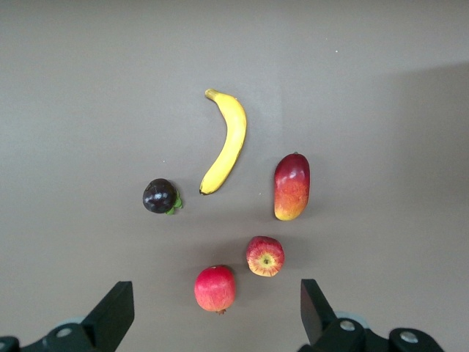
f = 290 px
Question: Cropping in from just one edge, from which edge, top or bottom, would the apple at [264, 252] survive longer than the banana?
Answer: top

Question: If a scanner read this picture from top to bottom, which of the apple or the banana would get scanned last?
Answer: the apple

